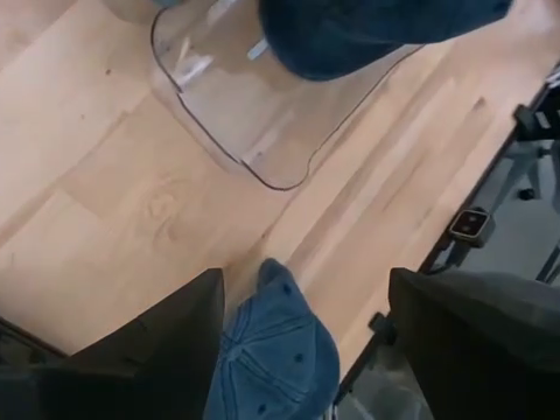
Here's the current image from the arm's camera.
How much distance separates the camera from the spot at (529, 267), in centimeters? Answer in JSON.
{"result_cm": 217.6}
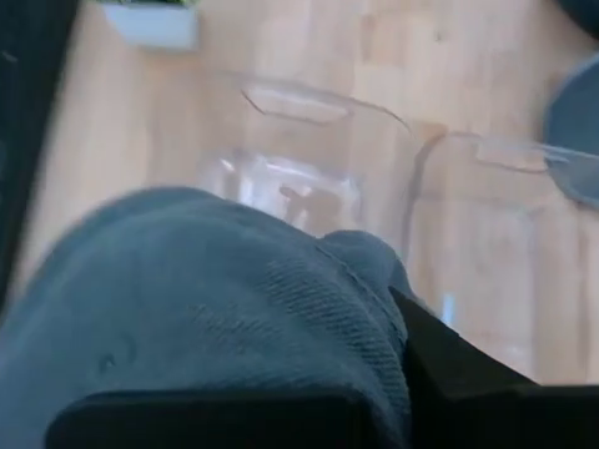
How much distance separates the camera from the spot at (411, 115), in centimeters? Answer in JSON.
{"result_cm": 38.0}
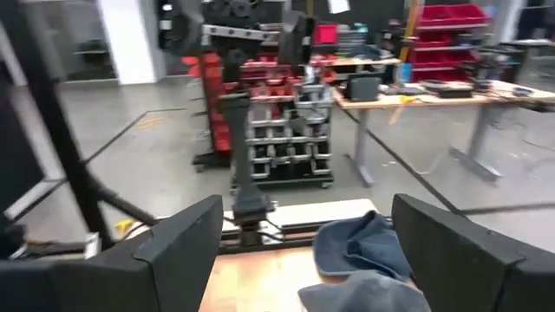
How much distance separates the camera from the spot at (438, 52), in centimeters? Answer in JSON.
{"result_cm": 464.5}
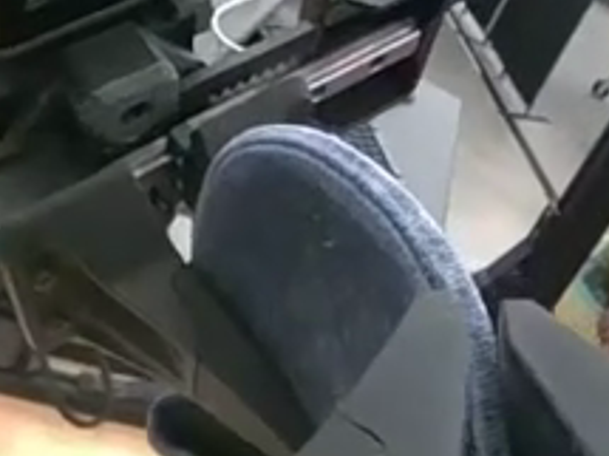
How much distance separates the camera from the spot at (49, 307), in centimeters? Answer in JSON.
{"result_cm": 19.1}
